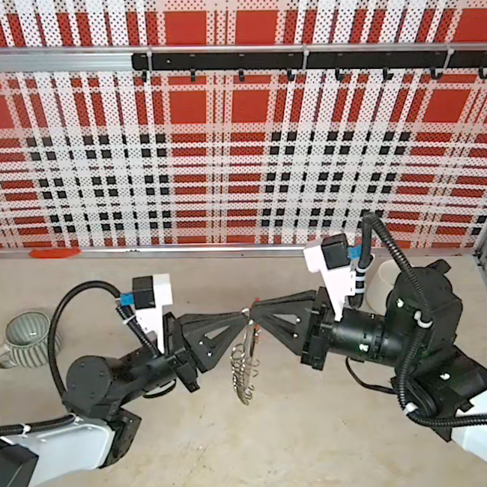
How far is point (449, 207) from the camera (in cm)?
121.1
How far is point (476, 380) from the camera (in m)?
0.567
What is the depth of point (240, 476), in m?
0.908
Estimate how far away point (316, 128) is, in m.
1.066
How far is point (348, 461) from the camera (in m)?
0.928
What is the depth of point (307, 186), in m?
1.183
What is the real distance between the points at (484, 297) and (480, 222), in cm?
18.4
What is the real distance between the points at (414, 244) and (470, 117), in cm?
32.4
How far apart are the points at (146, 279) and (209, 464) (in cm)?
41.0
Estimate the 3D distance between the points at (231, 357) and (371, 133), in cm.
62.6
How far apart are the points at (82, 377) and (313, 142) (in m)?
0.713
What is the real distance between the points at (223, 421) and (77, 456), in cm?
39.5
